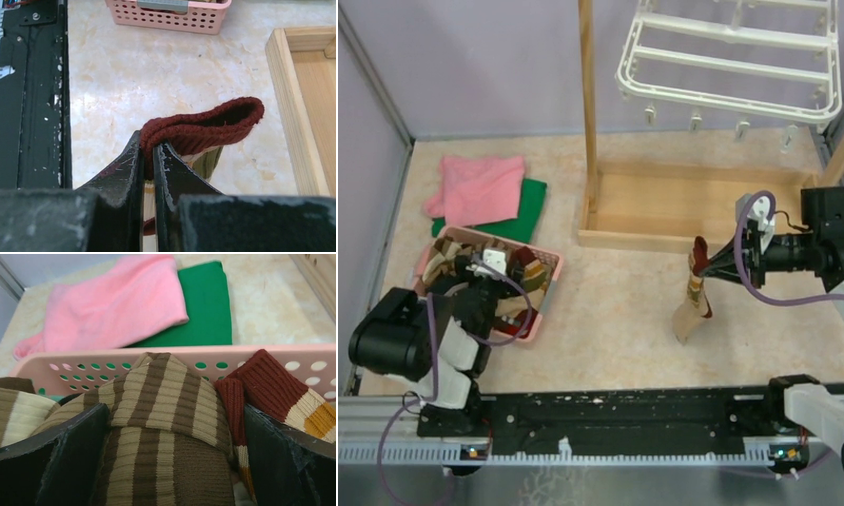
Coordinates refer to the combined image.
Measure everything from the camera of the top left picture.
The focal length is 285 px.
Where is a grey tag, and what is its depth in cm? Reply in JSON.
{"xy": [162, 3], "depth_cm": 43.5}
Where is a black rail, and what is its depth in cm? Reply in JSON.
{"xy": [34, 104], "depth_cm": 46.0}
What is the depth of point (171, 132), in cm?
11.6
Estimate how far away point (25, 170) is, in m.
0.414
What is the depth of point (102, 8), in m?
0.547
